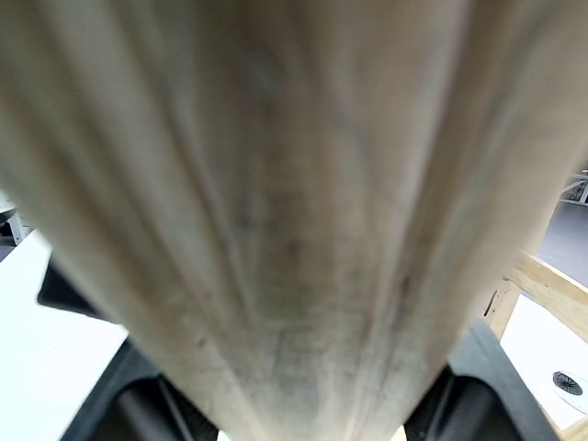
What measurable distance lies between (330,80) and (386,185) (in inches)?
0.74

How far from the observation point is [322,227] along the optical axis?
0.164 ft

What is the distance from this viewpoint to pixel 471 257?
5.3cm

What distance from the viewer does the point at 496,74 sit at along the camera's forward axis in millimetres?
44

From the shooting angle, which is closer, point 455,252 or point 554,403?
point 455,252

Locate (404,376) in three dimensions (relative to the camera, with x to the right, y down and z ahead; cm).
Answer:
(2.1, 3.0, 6.0)

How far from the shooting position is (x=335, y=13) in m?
0.04

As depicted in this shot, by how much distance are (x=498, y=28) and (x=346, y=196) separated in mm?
34

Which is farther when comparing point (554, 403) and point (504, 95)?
point (554, 403)

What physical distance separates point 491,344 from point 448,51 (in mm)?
55

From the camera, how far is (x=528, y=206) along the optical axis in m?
0.06

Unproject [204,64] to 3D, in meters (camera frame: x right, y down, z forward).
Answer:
(-0.016, -0.026, 0.043)

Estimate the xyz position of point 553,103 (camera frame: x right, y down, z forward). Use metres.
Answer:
(0.044, -0.023, 0.049)

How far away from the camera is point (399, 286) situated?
0.05 m

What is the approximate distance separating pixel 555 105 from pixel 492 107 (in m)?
0.01

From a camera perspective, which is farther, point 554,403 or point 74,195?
point 554,403

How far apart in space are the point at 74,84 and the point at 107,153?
0.038ft

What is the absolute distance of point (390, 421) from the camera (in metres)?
0.07

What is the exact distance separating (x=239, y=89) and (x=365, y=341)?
5.1cm

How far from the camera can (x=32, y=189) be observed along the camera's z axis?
0.05 metres

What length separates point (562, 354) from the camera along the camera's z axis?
0.971 feet
